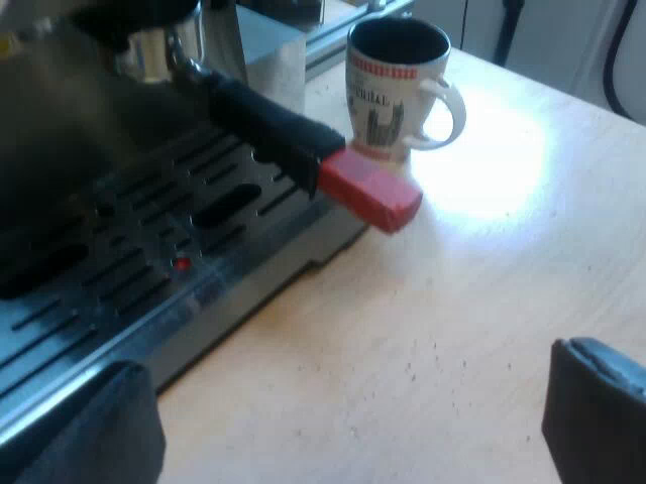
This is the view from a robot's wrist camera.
When the spot at pixel (x=1, y=152) and the portafilter seen at (x=151, y=50) are compared by camera distance, the farther is the spot at pixel (x=1, y=152).
The slotted drip tray seen at (x=121, y=272) and the printed mug seen at (x=389, y=91) sit about 0.241 meters from each other.
Seen from the camera, the slotted drip tray seen at (x=121, y=272) lies at a depth of 0.350 meters.
Measured from the camera, the spot at pixel (x=184, y=452) is 0.332 meters away.
